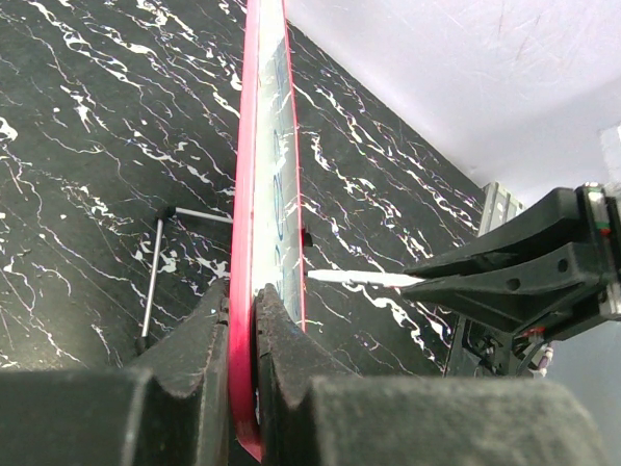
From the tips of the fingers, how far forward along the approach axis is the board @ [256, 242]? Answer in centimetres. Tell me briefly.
Measured along the approach axis, the fingertips are short of the board @ [256, 242] by 0.7 centimetres.

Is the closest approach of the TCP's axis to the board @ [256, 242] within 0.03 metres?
Yes

